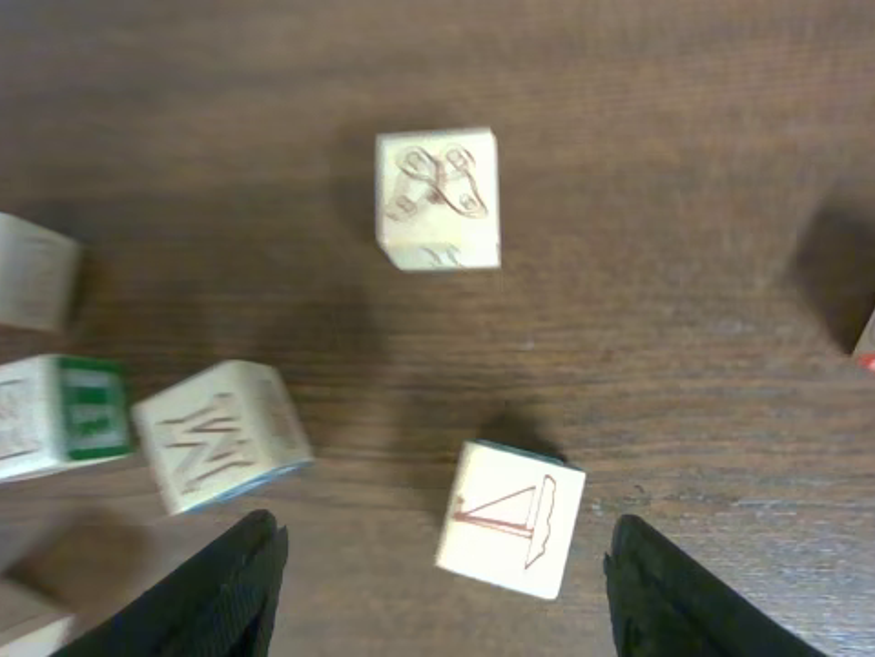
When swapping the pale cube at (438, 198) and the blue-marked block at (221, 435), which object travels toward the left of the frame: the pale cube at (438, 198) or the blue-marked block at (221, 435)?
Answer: The pale cube.
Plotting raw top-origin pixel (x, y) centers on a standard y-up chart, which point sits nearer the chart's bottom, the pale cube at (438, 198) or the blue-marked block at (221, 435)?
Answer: The pale cube.
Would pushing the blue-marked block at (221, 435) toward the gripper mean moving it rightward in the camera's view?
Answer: Yes.
